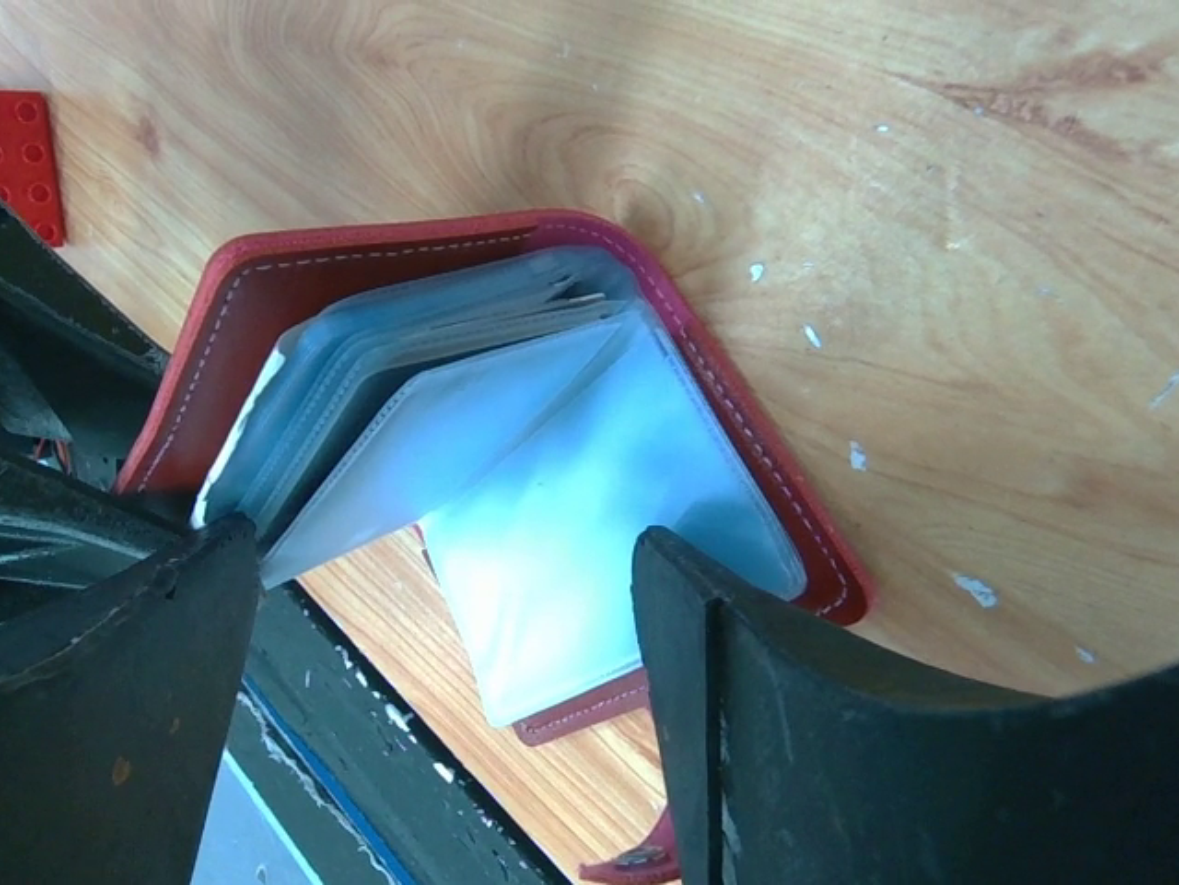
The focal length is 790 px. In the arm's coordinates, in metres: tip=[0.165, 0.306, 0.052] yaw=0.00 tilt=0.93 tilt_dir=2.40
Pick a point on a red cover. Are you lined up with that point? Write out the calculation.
Red cover: pixel (279, 275)
Where the gripper would land if lowered straight down: (549, 490)
Error right in the picture ≈ 0.006 m (measured parallel to the ground, though from here the point appears left of the landing spot)
Error up in the picture ≈ 0.051 m
Picture right, in the arm's axes = (cos(yaw), sin(yaw)) = (cos(0.00), sin(0.00)) = (1.000, 0.000)
Picture up, in the arm's axes = (-sin(yaw), cos(yaw)) = (0.000, 1.000)
Move = error right × picture right + error up × picture up = 0.006 × (1.000, 0.000) + 0.051 × (0.000, 1.000) = (0.006, 0.051) m
Goal = tip + move = (0.165, 0.306) + (0.006, 0.051) = (0.171, 0.357) m
Distance to move = √(0.006² + 0.051²) = 0.051 m
Lined up (within 0.02 m)? 0.051 ≥ 0.02, so no
